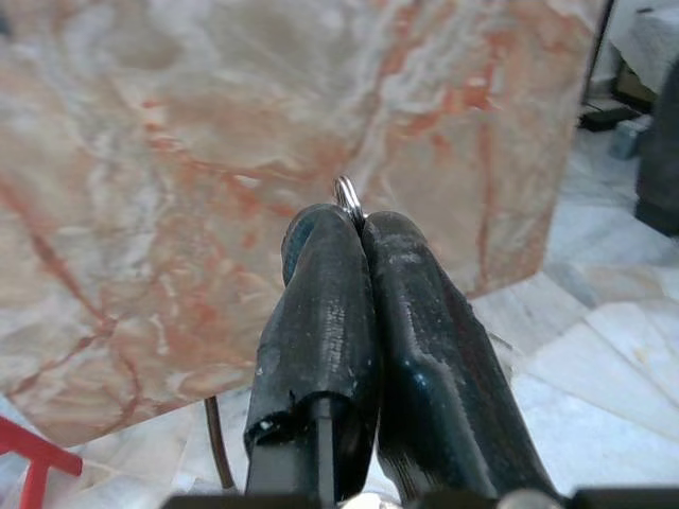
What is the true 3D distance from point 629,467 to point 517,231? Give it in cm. about 52.1 centimetres
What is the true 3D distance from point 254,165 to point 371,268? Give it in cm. about 45.6 centimetres
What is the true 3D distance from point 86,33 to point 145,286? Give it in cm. about 29.1 centimetres
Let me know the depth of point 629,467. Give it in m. about 0.799 metres
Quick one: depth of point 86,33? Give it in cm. about 38.5 centimetres
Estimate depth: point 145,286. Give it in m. about 0.539 metres
